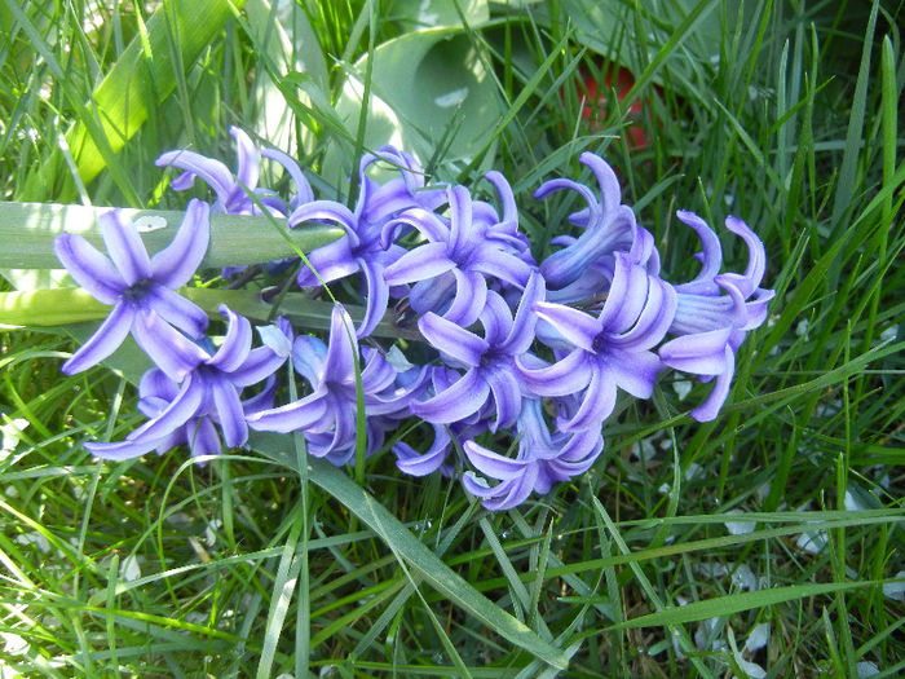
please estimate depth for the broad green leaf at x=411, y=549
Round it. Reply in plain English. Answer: 29 cm or so.
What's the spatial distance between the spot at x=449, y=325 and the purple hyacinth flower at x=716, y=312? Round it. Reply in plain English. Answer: It comes to 5 cm.
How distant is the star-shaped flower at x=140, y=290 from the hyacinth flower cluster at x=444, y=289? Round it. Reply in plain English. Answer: Roughly 6 cm in a straight line.
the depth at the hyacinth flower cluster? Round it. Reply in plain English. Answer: 28 cm from the camera.
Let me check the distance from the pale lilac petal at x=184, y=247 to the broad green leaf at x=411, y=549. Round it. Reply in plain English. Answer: Just about 8 cm.
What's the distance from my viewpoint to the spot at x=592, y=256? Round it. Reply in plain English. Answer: Approximately 29 cm.
